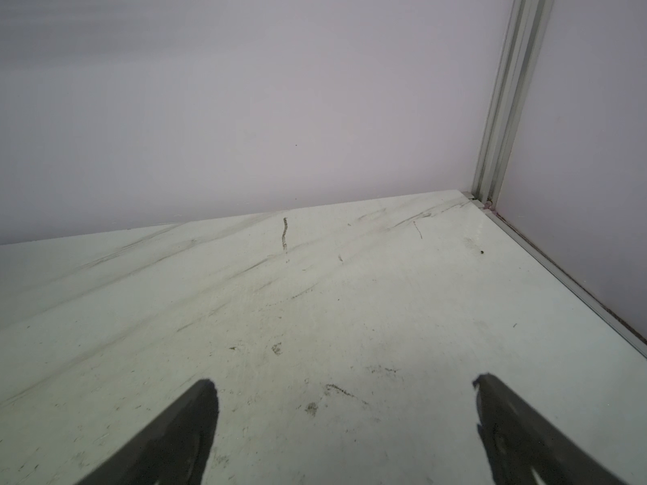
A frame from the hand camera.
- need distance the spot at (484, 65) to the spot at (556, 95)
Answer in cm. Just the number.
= 9.7
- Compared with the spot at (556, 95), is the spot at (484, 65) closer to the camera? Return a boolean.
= False
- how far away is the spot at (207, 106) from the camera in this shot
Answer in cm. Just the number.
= 34.8
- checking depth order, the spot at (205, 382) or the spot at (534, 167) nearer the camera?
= spot at (205, 382)
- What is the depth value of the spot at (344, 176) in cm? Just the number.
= 41.2
